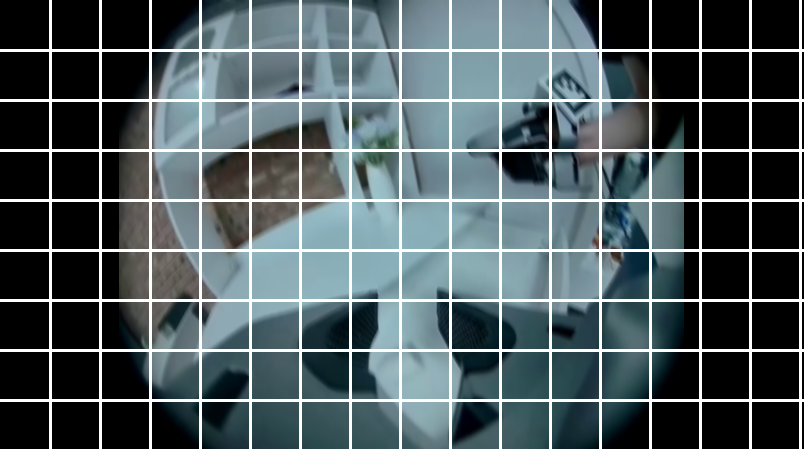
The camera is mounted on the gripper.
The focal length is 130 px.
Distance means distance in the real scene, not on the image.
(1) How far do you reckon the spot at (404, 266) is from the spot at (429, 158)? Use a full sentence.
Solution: The spot at (404, 266) and the spot at (429, 158) sit about 0.854 m from each other.
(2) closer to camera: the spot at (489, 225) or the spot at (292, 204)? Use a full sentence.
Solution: Of the spot at (489, 225) and the spot at (292, 204), the camera is closer to the spot at (489, 225).
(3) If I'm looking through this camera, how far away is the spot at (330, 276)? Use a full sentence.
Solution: The camera's distance to the spot at (330, 276) comes out to 0.252 m.
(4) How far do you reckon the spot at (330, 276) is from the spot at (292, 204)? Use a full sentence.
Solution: The spot at (330, 276) and the spot at (292, 204) are 0.554 m apart.
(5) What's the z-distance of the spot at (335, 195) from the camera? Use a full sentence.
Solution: Seen from the camera, the spot at (335, 195) lies at a depth of 0.681 m.
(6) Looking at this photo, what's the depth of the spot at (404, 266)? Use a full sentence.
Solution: The spot at (404, 266) sits 0.244 m from the camera.
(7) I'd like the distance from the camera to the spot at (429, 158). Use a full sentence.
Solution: The spot at (429, 158) lies at roughly 0.871 m from the camera.
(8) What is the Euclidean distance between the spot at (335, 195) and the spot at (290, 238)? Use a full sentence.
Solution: The spot at (335, 195) and the spot at (290, 238) are 0.317 m apart.
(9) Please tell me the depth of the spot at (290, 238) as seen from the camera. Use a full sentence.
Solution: From where the picture was taken, the spot at (290, 238) is about 0.516 m away.
